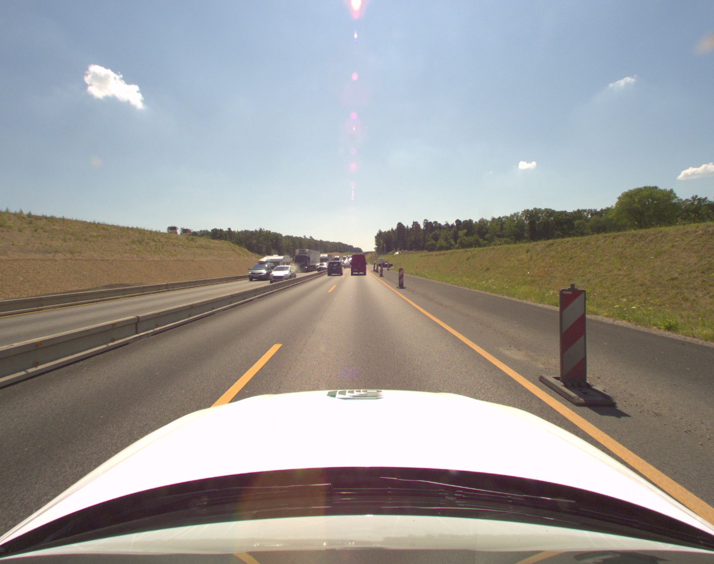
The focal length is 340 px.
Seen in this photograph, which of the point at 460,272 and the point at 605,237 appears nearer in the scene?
the point at 605,237

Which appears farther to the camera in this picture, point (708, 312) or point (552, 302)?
point (552, 302)

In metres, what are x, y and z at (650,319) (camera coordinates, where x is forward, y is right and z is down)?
(9.08, 7.64, 0.94)

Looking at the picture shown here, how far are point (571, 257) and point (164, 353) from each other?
819 inches

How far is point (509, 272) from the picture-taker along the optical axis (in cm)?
2452

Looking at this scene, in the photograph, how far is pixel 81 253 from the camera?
4956 cm

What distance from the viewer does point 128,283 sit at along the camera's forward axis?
49330 mm

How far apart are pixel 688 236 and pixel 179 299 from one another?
72.0 feet

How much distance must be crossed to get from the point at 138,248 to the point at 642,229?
84.3 m

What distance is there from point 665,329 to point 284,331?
30.5ft

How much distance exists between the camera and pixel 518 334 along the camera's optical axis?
7.28 metres

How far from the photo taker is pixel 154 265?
62620 millimetres

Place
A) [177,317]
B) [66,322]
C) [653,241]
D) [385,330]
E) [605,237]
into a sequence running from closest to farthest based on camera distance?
[385,330], [177,317], [66,322], [653,241], [605,237]

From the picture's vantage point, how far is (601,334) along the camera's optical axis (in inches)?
285

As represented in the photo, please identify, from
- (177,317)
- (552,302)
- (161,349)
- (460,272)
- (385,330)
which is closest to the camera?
(161,349)

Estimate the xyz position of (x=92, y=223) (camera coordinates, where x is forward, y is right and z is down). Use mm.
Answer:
(70292, -56822, -12404)

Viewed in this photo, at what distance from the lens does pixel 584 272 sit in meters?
17.0

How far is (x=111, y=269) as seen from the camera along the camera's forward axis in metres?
50.4

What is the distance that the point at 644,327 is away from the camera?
8298mm

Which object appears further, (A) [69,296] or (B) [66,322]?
(A) [69,296]

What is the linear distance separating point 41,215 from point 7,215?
8036mm

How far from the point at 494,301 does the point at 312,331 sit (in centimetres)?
852

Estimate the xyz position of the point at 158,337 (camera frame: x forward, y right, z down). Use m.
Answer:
(7.52, -4.45, 1.22)
